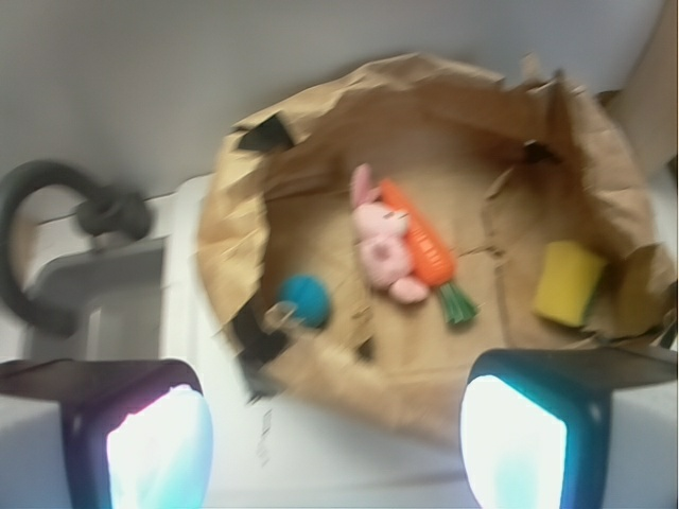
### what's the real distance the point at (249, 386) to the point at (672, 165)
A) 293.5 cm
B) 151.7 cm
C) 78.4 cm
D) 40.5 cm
D)

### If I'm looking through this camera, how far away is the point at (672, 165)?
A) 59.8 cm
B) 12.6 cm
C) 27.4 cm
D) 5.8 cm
C)

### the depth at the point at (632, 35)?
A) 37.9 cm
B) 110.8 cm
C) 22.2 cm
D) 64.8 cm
C)

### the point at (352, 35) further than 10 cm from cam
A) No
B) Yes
B)

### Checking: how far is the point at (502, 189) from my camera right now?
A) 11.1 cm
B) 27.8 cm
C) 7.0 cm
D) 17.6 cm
B)

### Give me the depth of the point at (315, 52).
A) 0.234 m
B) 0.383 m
A)

